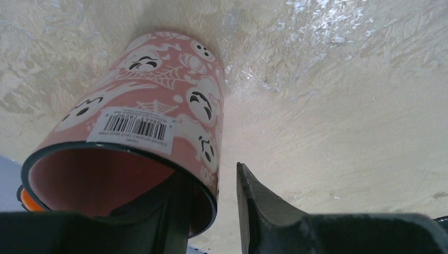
- the pink cup at [159, 106] horizontal side vs hand: left
- depth at the pink cup at [159, 106] (centimeters): 10.4
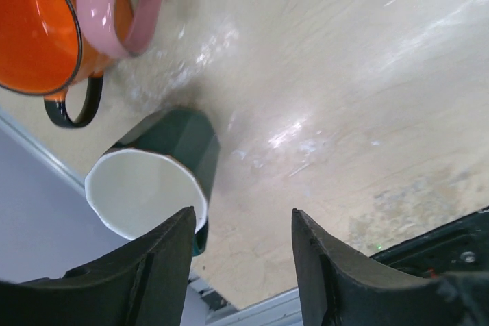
- the orange mug at [26, 41] horizontal side vs hand: left
- depth at the dark green mug at [148, 192] (centimeters): 20.8
